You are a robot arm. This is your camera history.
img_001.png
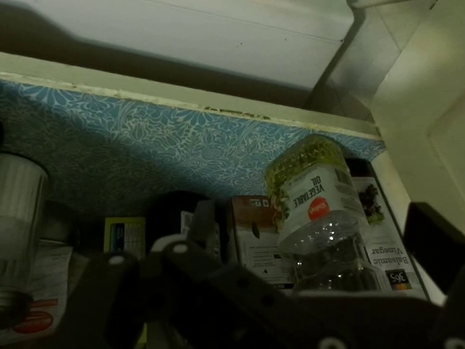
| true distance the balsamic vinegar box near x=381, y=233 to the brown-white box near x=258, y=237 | 13.5 cm |
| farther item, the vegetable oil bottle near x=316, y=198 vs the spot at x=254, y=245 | The spot at x=254, y=245 |
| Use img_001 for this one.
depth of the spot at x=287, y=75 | 41.4 cm |
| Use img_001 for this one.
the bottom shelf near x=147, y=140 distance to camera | 32.7 cm |
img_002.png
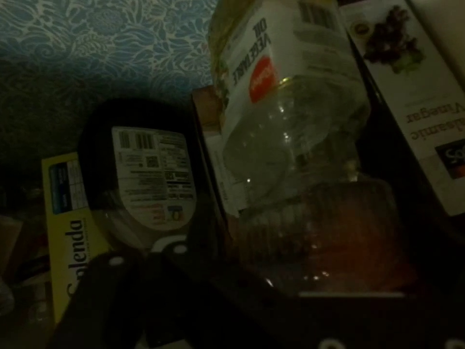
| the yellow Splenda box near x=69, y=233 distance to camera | 30.3 cm |
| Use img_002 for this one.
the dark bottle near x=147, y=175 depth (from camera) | 26.6 cm |
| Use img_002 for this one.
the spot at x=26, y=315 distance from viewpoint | 31.9 cm |
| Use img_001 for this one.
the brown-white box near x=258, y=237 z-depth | 41.3 cm |
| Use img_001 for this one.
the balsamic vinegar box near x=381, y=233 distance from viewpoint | 35.0 cm |
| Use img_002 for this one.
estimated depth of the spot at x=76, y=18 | 20.9 cm |
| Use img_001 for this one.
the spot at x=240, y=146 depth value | 35.5 cm |
